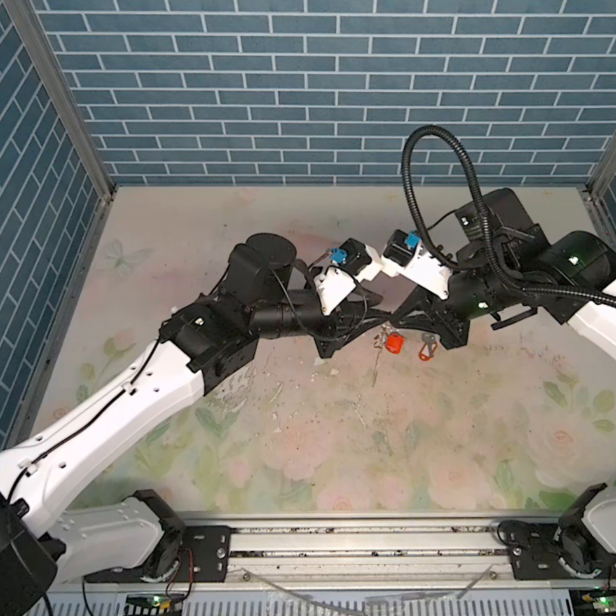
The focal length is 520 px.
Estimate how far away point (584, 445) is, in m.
0.861
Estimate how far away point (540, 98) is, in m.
1.086
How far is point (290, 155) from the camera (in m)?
1.203
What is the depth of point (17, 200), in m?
0.923
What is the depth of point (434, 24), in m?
0.953
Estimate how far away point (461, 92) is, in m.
1.068
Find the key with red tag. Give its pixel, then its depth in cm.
(427, 352), 95.7 cm
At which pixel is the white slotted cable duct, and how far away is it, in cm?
(199, 612), 71.3 cm
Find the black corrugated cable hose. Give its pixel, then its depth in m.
(529, 289), 0.503 m
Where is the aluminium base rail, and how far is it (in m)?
(261, 553), 0.766 m
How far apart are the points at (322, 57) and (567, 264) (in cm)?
68.1
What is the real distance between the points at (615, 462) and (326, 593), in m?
0.503
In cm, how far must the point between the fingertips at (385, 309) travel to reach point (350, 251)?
14.0
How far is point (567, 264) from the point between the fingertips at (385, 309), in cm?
25.9
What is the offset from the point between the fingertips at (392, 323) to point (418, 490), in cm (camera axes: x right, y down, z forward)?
5.5, 28.5, 12.4
